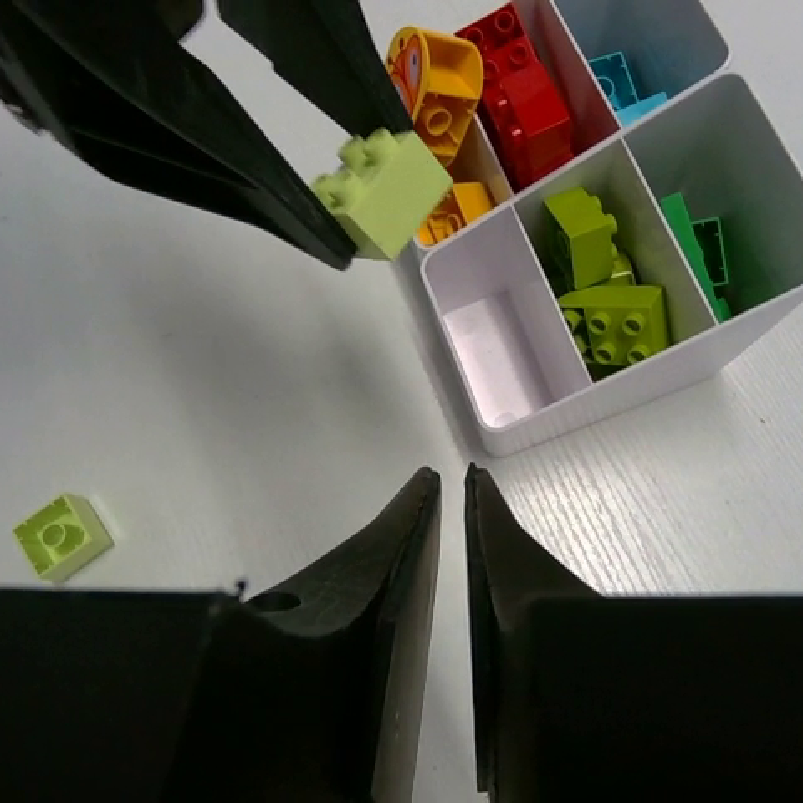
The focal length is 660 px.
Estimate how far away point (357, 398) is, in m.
0.371
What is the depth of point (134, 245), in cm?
40.4
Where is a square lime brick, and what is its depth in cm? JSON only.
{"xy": [62, 536], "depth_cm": 33.5}
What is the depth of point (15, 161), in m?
0.424
